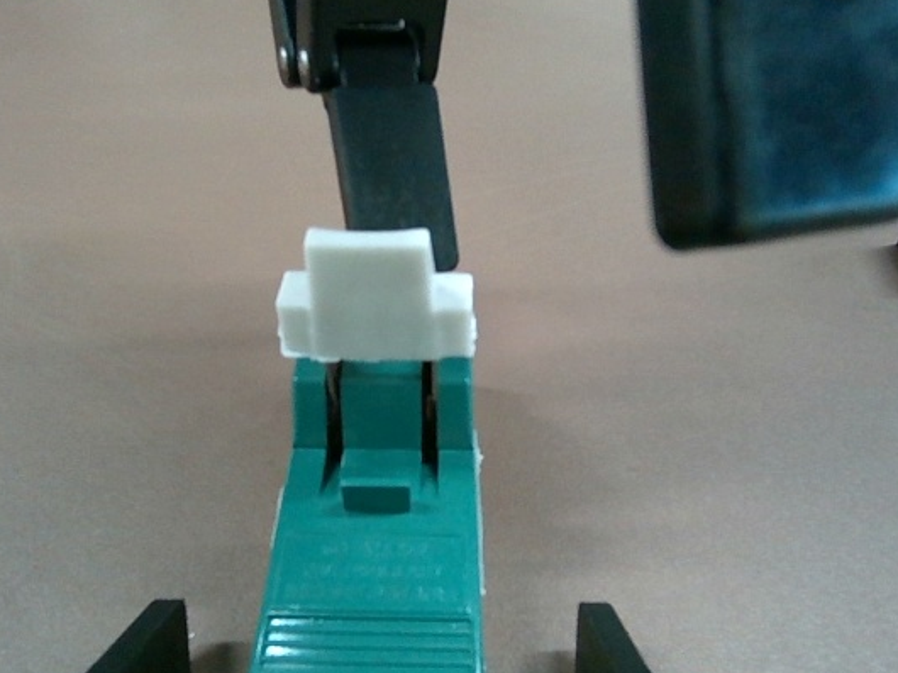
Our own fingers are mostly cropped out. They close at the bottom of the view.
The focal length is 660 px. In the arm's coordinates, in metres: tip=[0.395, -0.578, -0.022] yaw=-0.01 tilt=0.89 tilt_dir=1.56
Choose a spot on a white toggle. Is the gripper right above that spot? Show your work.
White toggle: at (373, 304)
Going straight down, the gripper lands at: (382, 642)
Offset right in the picture ≈ 0.002 m
Offset up in the picture ≈ 0.032 m
Picture right, in the arm's axes = (cos(yaw), sin(yaw)) = (cos(-0.01), sin(-0.01)) = (1.000, -0.010)
Picture up, in the arm's axes = (-sin(yaw), cos(yaw)) = (0.010, 1.000)
Move = offset right × picture right + offset up × picture up = 0.002 × (1.000, -0.010) + 0.032 × (0.010, 1.000) = (0.002, 0.032) m
New position = tip + move = (0.395, -0.578) + (0.002, 0.032) = (0.397, -0.546) m
Length of the move = √(0.002² + 0.032²) = 0.032 m
Lined up (within 0.02 m)? 0.032 ≥ 0.02, so no
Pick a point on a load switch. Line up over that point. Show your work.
Load switch: at (368, 609)
Going straight down, the gripper lands at: (382, 642)
Offset right in the picture ≈ 0.000 m
Offset up in the picture ≈ -0.014 m, ignoring height (the point only appears above the landing spot because of the viewpoint)
Picture right, in the arm's axes = (cos(yaw), sin(yaw)) = (cos(-0.01), sin(-0.01)) = (1.000, -0.010)
Picture up, in the arm's axes = (-sin(yaw), cos(yaw)) = (0.010, 1.000)
Move = offset right × picture right + offset up × picture up = 0.000 × (1.000, -0.010) + (-0.014) × (0.010, 1.000) = (0.000, -0.014) m
New position = tip + move = (0.395, -0.578) + (0.000, -0.014) = (0.395, -0.592) m
Length of the move = √(0.000² + (-0.014)²) = 0.014 m
Lined up before the move (within 0.02 m)? 0.014 < 0.02, so yes
